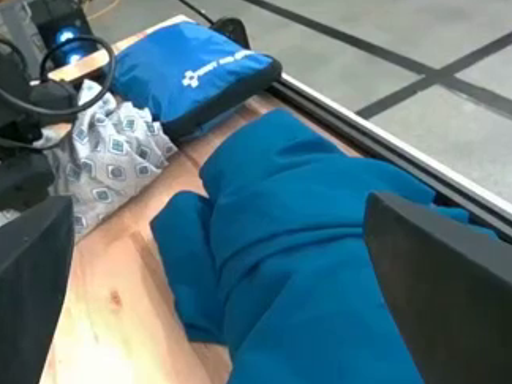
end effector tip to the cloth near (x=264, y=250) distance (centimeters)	25.9
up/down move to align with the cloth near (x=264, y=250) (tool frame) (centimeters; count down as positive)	14.3
